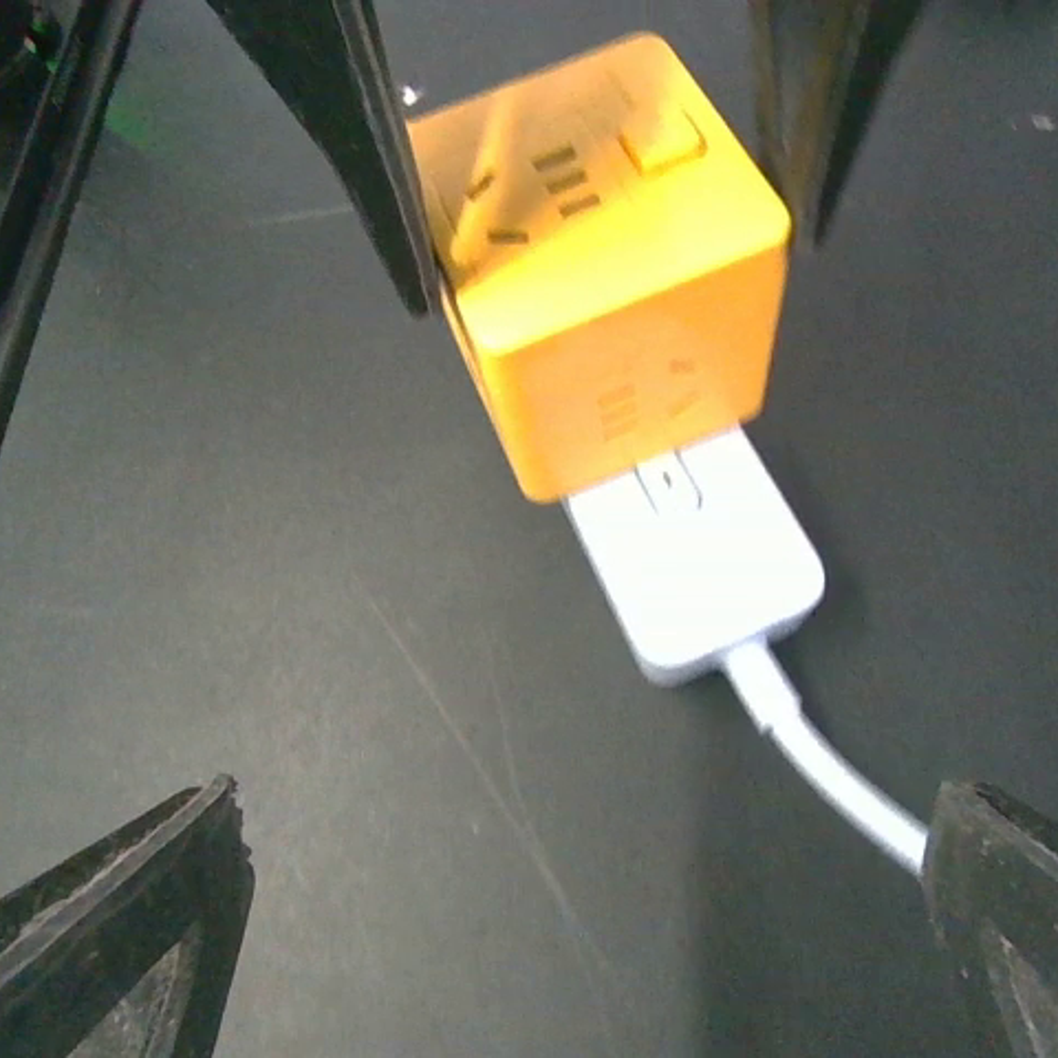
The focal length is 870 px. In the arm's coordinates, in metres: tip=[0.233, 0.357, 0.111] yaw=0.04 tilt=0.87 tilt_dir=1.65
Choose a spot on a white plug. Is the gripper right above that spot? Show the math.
White plug: at (699, 563)
Spot straight below the gripper: (607, 871)
Gap right in the image ~ 0.021 m
Gap up in the image ~ 0.059 m
Image right, in the arm's axes = (cos(yaw), sin(yaw)) = (cos(0.04), sin(0.04)) = (0.999, 0.040)
Image up, in the arm's axes = (-sin(yaw), cos(yaw)) = (-0.040, 0.999)
Move = gap right * image right + gap up * image up = 0.021 * (0.999, 0.040) + 0.059 * (-0.040, 0.999) = (0.019, 0.060) m
New position = tip + move = (0.233, 0.357) + (0.019, 0.060) = (0.252, 0.417) m
Length of the move = sqrt(0.019**2 + 0.060**2) = 0.063 m
Lined up (within 0.02 m)? 0.063 >= 0.02, so no
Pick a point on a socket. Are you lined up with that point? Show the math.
Socket: at (594, 265)
Spot straight below the gripper: (607, 871)
Gap right in the image ~ 0.001 m
Gap up in the image ~ 0.086 m
Image right, in the arm's axes = (cos(yaw), sin(yaw)) = (cos(0.04), sin(0.04)) = (0.999, 0.040)
Image up, in the arm's axes = (-sin(yaw), cos(yaw)) = (-0.040, 0.999)
Move = gap right * image right + gap up * image up = 0.001 * (0.999, 0.040) + 0.086 * (-0.040, 0.999) = (-0.002, 0.086) m
New position = tip + move = (0.233, 0.357) + (-0.002, 0.086) = (0.231, 0.443) m
Length of the move = sqrt((-0.002)**2 + 0.086**2) = 0.086 m
Lined up (within 0.02 m)? 0.086 >= 0.02, so no
